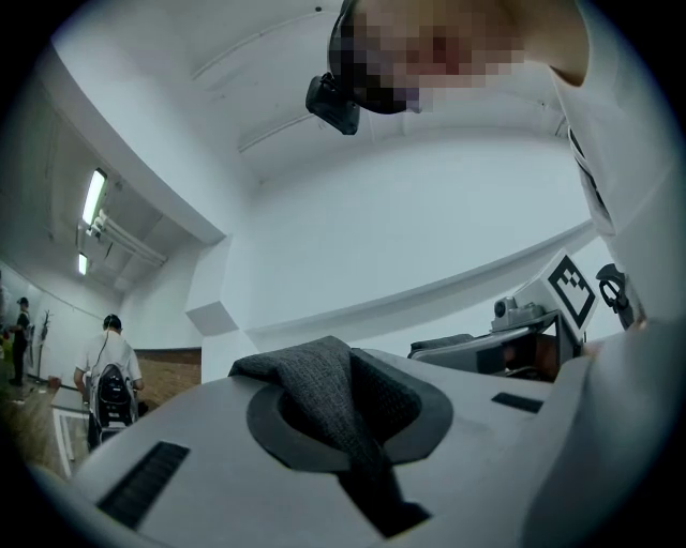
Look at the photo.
Does pixel 361,254 sit beyond the 50 cm mark from the camera?
A. Yes B. No
Answer:
A. Yes
Does pixel 392,219 sit beyond the 200 cm mark from the camera?
A. No B. Yes
Answer:
A. No
Does pixel 364,222 sit beyond the 200 cm mark from the camera?
A. No B. Yes
Answer:
A. No
Does pixel 273,206 sit beyond the 69 cm mark from the camera?
A. Yes B. No
Answer:
A. Yes
